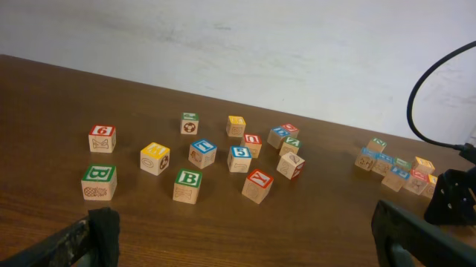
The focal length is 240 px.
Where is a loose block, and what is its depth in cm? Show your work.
Pixel: (194, 159)
Edges: (189, 151), (215, 156)
Apparent size = √((215 - 189)² + (156 - 151)²) = 26 px
Real size ≈ 4.1 cm
Distance = focal length · real size / apparent size = 240 · 4.1 / 26 = 37.8 cm
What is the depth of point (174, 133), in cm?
44.6
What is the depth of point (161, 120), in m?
0.473
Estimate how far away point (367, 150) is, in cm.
48.3
